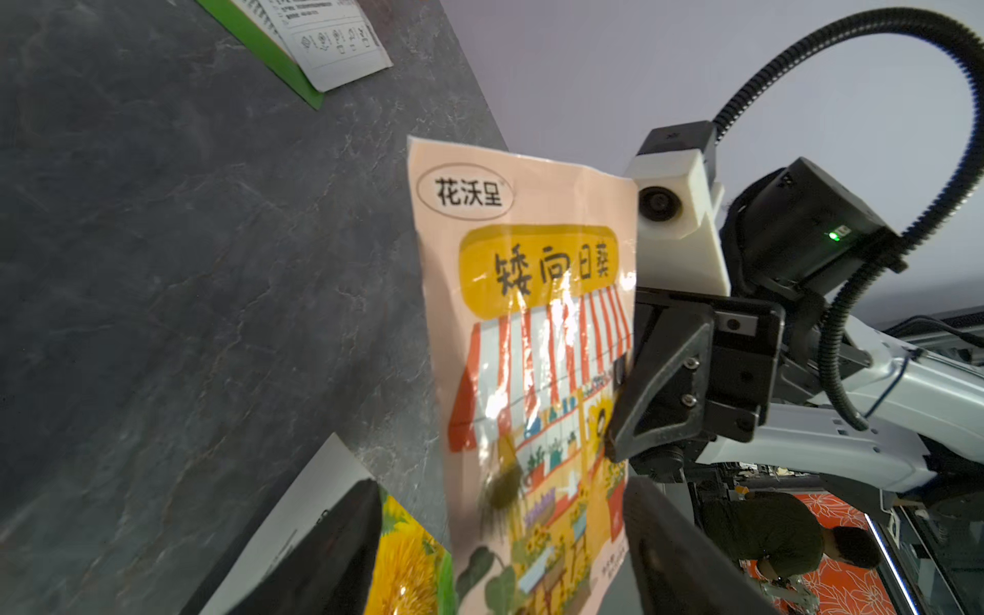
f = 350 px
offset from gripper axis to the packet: right: 0.3 inches, up: 2.5 inches
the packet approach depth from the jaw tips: 1.0 inches
